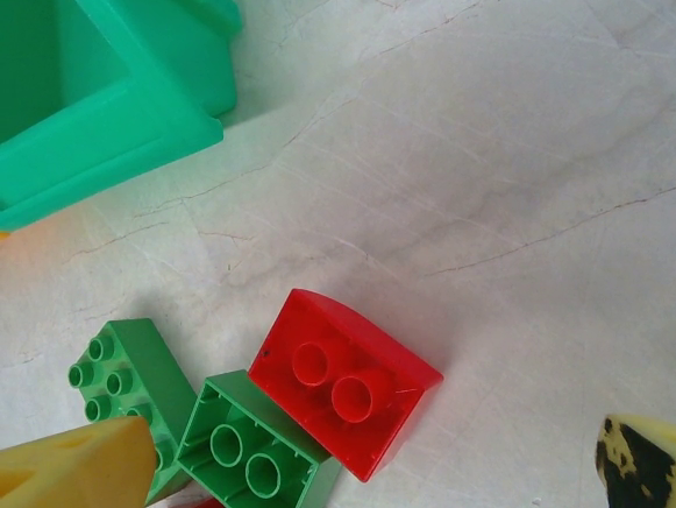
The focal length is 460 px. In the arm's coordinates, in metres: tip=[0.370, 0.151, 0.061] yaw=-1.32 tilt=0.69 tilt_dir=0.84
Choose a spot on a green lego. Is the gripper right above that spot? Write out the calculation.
Green lego: pixel (244, 449)
Going straight down, the gripper lands at: (424, 409)
Gap right in the picture ≈ -0.057 m
Gap up in the picture ≈ -0.015 m
Picture right, in the arm's axes = (cos(yaw), sin(yaw)) = (cos(-1.32), sin(-1.32)) = (0.248, -0.969)
Picture up, in the arm's axes = (-sin(yaw), cos(yaw)) = (0.969, 0.248)
Move = gap right × picture right + gap up × picture up = -0.057 × (0.248, -0.969) + (-0.015) × (0.969, 0.248) = (-0.029, 0.052) m
New position = tip + move = (0.370, 0.151) + (-0.029, 0.052) = (0.341, 0.203) m
Distance to move = √((-0.029)² + 0.052²) = 0.060 m
Lined up (within 0.02 m)? 0.060 ≥ 0.02, so no
